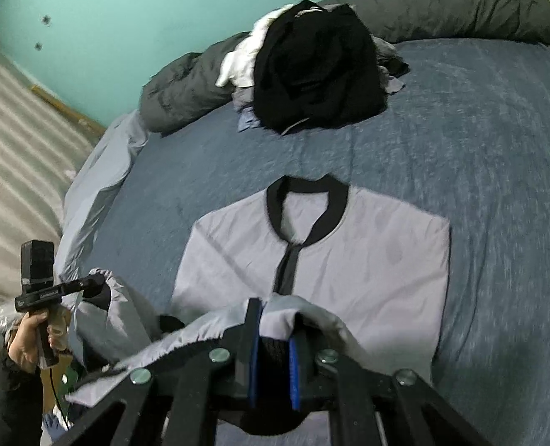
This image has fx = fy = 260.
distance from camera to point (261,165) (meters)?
0.590 meters
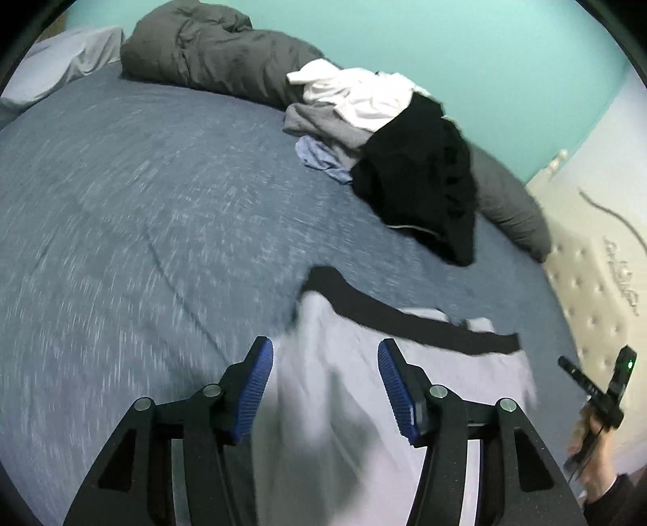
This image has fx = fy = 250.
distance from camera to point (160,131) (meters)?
0.286 meters
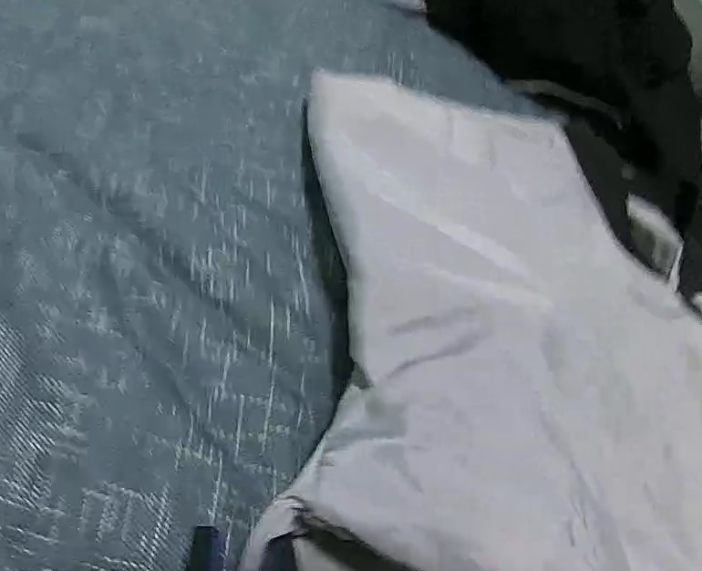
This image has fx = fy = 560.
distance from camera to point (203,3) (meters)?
0.345 meters
